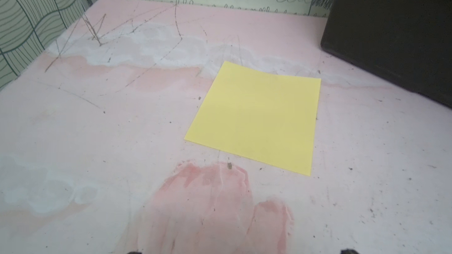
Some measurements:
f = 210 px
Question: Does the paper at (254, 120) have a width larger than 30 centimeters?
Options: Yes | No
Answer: No

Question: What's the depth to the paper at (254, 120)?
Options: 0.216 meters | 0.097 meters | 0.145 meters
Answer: 0.216 meters

